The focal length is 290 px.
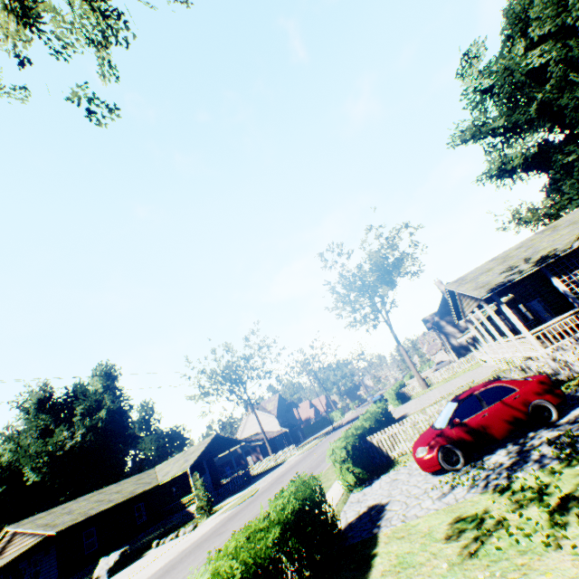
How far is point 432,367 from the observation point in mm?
57688

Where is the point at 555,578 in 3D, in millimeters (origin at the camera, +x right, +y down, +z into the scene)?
(3593, 3898, 3904)

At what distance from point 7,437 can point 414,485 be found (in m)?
65.4

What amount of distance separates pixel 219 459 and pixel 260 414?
1215 centimetres

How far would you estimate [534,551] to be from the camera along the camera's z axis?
4.50 meters

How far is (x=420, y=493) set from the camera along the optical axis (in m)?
8.51

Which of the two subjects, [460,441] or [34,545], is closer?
[460,441]

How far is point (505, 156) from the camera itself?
4488 cm

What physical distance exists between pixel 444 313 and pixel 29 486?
211 feet

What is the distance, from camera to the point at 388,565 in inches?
236

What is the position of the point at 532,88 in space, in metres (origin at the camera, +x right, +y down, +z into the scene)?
(29.84, -24.73, 35.56)

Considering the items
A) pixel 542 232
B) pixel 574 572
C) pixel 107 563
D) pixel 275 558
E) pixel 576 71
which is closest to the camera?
pixel 574 572

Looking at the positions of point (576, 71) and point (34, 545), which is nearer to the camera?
point (34, 545)

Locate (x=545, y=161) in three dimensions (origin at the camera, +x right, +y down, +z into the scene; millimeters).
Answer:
(36582, -18323, 41438)

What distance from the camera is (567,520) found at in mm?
4754

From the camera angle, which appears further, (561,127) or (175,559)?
(561,127)

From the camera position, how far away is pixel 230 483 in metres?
34.1

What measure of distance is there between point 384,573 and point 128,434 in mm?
72749

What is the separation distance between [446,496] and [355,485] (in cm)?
491

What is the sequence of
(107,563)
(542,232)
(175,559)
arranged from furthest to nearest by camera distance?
(107,563) → (542,232) → (175,559)

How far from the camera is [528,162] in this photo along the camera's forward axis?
43875mm

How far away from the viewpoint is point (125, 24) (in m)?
11.0

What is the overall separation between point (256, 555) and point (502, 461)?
681 centimetres
